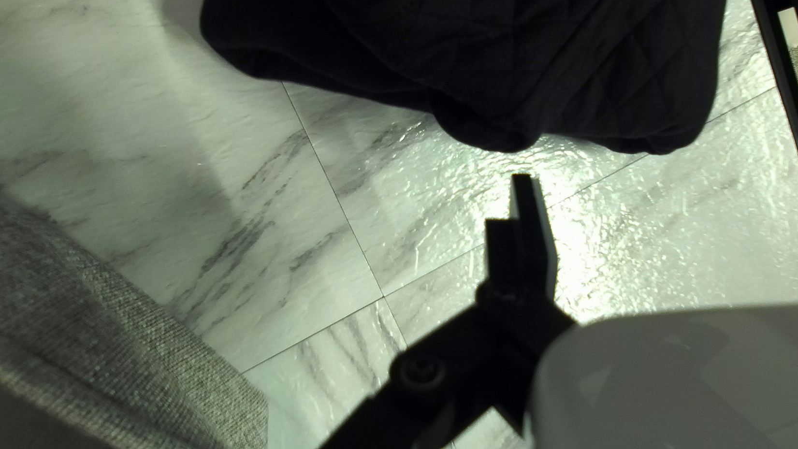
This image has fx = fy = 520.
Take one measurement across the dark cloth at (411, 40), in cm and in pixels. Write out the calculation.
True size ≈ 23.0 cm
Edges: (206, 40), (718, 40)
Size in pixels = 718 − 206 = 512 px
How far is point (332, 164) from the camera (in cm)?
26.0
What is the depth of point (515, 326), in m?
0.09
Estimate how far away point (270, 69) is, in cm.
23.6
